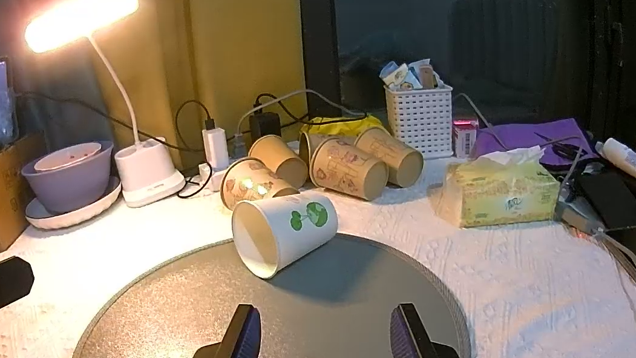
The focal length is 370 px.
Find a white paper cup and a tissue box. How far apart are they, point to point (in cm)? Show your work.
White paper cup: pixel (274, 232), depth: about 31.7 cm
Tissue box: pixel (492, 189), depth: about 36.5 cm
Difference in the image plane: about 22.4 cm
Depth difference = 36.5 - 31.7 = 4.8 cm
Distance = sqrt(difference in the image plane^2 + depth difference^2) = sqrt(22.4^2 + 4.8^2) = 22.9 cm
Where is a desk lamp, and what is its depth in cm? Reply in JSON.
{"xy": [149, 175], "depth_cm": 55.1}
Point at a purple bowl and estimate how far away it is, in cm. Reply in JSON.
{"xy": [65, 189], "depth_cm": 45.0}
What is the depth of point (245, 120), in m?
0.593
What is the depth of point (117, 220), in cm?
47.8
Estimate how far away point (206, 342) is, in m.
0.265
